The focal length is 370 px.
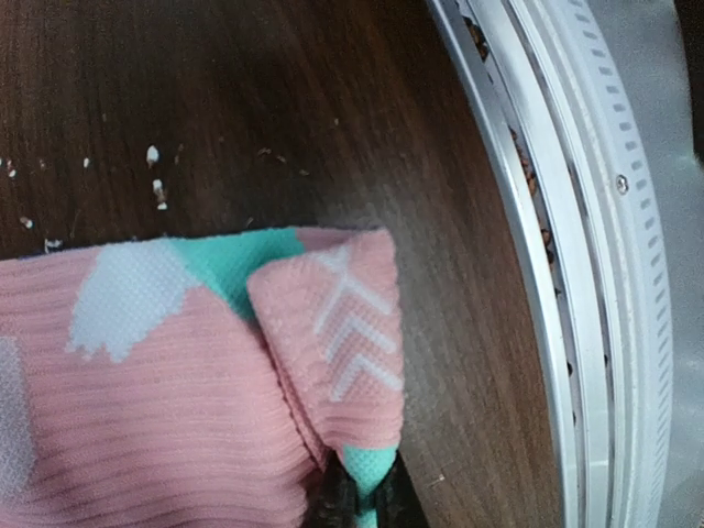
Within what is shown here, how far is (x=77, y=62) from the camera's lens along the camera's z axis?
0.068 meters

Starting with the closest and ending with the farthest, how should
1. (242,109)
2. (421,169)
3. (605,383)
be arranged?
(242,109) < (421,169) < (605,383)

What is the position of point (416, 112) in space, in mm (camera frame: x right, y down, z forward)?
(17, -51, 108)

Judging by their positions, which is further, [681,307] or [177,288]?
[681,307]

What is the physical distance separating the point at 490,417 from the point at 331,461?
0.218 feet

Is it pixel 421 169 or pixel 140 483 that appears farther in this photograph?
pixel 421 169

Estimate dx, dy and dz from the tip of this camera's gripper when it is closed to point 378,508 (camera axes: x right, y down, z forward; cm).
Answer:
(0.3, -0.3, -2.5)

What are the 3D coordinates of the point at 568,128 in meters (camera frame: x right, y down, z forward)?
(0.091, -0.065, 0.138)

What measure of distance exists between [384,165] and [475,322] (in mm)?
58

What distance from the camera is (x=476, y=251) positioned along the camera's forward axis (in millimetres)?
117

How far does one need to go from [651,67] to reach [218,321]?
315mm

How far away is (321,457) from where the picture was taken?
0.083 metres

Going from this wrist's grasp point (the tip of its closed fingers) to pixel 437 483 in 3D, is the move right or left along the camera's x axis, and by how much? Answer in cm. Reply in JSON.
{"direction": "right", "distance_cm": 2.5}

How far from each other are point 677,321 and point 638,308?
73mm

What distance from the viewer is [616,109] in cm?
15.4

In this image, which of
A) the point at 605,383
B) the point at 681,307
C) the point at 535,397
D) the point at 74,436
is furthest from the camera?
the point at 681,307

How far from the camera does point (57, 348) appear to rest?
0.065 metres

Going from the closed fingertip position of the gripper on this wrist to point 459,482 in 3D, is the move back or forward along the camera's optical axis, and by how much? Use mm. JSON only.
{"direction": "forward", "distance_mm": 23}

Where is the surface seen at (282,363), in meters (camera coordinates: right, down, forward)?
(-0.017, 0.019, 0.077)

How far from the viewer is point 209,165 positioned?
85mm

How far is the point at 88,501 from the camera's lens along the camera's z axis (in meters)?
0.064

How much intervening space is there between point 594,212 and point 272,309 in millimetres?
147

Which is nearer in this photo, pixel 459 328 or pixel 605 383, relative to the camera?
pixel 459 328

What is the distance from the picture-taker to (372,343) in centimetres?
7.2

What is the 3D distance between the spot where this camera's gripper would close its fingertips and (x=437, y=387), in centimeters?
3.4

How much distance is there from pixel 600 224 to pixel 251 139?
149 millimetres

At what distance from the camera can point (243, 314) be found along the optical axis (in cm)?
7.9
